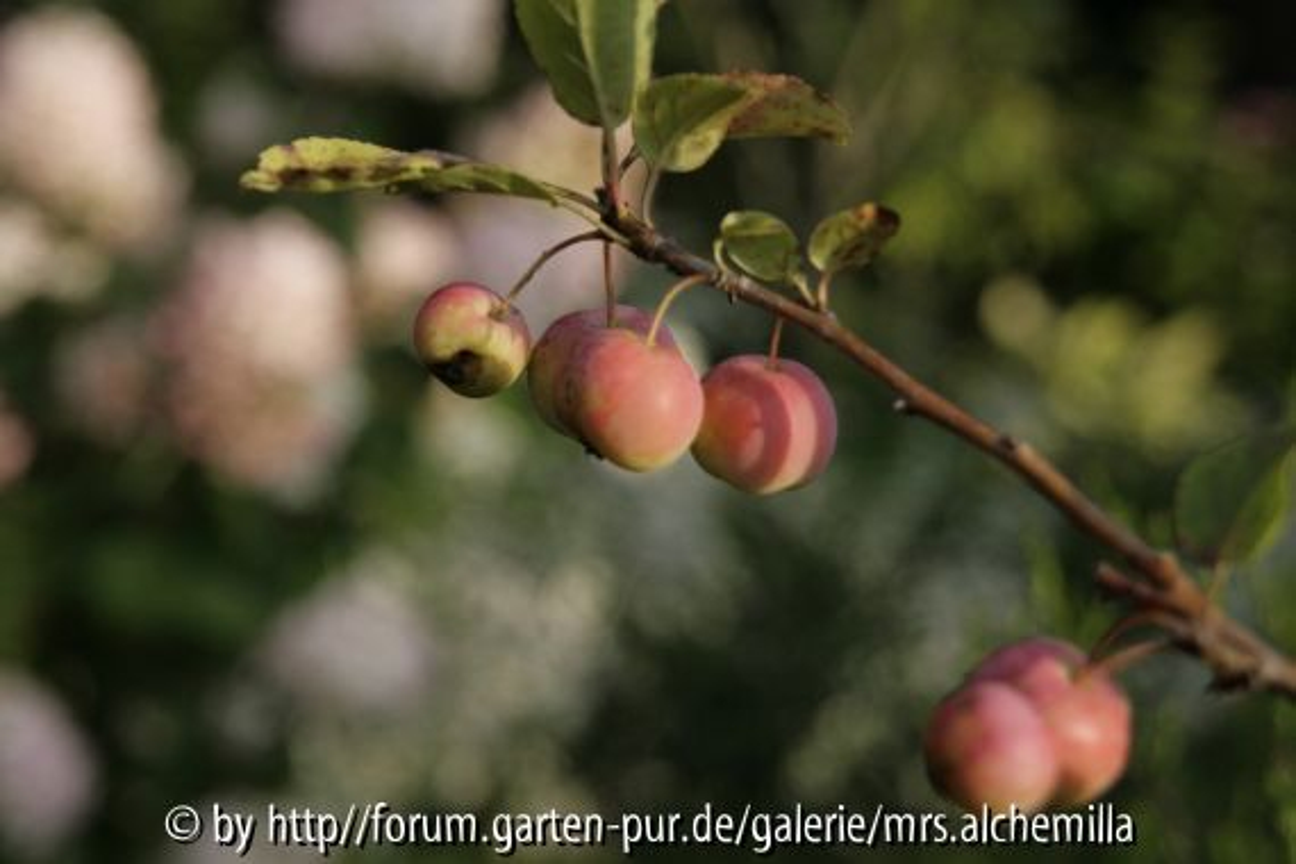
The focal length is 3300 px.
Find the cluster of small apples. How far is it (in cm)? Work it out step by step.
Location: (633, 387)
Opposite edges: (414, 324), (833, 446)
Size in the image = √((833 − 414)² + (446 − 324)²) = 436 px
Real size ≈ 7.5 cm
Depth = focal length × real size ÷ size in the image = 3300 × 7.5 ÷ 436 = 56.8 cm
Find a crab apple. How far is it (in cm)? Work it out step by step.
Location: (1069, 712)
Opposite edges: (1022, 642), (1115, 781)
Size in the image = √((1115 − 1022)² + (781 − 642)²) = 167 px
Real size ≈ 3.1 cm
Depth = focal length × real size ÷ size in the image = 3300 × 3.1 ÷ 167 = 61.3 cm
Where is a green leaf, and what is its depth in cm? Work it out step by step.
Location: (380, 171)
Opposite edges: (244, 173), (549, 187)
Size in the image = √((549 − 244)² + (187 − 173)²) = 305 px
Real size ≈ 5.0 cm
Depth = focal length × real size ÷ size in the image = 3300 × 5.0 ÷ 305 = 54.1 cm
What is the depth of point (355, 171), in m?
0.541
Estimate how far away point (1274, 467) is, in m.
0.612
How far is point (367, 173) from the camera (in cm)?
54.0
